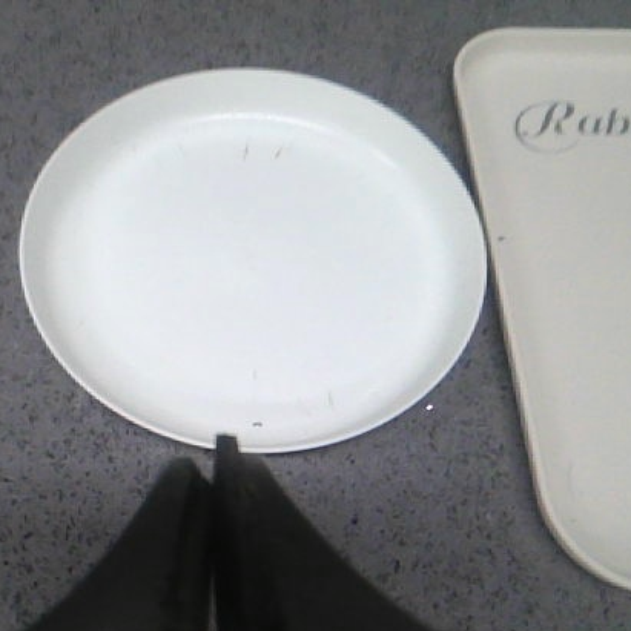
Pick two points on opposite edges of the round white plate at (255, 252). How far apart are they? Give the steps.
Actual span ≈ 18.2 cm
Opposite edges: (22, 234), (483, 285)
Span in the image = √((483 − 22)² + (285 − 234)²) = 464 px
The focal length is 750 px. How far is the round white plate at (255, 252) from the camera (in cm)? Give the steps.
Distance from the camera = focal length × actual span / span in the image = 750 × 18.2 / 464 = 29.4 cm
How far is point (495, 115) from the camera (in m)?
0.35
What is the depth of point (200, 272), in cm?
31.4
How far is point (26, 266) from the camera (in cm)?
29.5
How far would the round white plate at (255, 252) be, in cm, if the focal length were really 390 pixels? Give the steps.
Distance from the camera = focal length × actual span / span in the image = 390 × 18.2 / 464 = 15.3 cm
